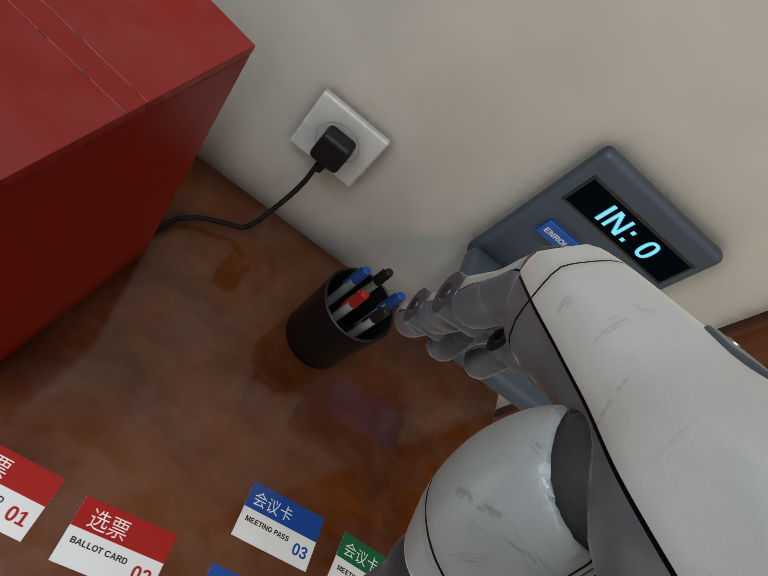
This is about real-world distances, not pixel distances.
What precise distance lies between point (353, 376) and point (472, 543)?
23.79 inches

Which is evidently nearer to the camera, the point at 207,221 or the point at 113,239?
the point at 113,239

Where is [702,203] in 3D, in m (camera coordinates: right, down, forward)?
(0.299, -0.079, 0.538)

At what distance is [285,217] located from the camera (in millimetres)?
739

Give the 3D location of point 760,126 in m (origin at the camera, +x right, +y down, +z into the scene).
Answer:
(0.310, -0.133, 0.472)

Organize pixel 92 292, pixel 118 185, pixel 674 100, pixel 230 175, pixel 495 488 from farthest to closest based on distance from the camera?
1. pixel 230 175
2. pixel 92 292
3. pixel 674 100
4. pixel 118 185
5. pixel 495 488

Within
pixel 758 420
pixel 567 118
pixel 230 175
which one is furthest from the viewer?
pixel 230 175

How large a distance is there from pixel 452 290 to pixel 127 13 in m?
0.29

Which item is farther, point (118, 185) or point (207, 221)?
point (207, 221)

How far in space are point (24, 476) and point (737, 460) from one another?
54.5cm

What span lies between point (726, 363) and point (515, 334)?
4.3 cm

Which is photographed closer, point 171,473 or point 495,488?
point 495,488

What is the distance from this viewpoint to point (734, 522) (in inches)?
2.62

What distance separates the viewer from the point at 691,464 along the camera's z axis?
2.89 inches

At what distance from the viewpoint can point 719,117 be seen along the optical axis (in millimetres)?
477

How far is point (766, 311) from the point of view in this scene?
23.70 inches

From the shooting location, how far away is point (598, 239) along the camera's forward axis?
1.906ft

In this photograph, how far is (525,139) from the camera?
0.55 meters

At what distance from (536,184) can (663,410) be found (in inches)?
20.78

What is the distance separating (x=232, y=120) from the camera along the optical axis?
2.133 ft

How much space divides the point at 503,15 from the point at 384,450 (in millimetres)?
475

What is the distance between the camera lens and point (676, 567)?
0.07 metres

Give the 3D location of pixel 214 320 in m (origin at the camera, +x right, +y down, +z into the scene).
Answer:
(-0.185, 0.035, 0.626)
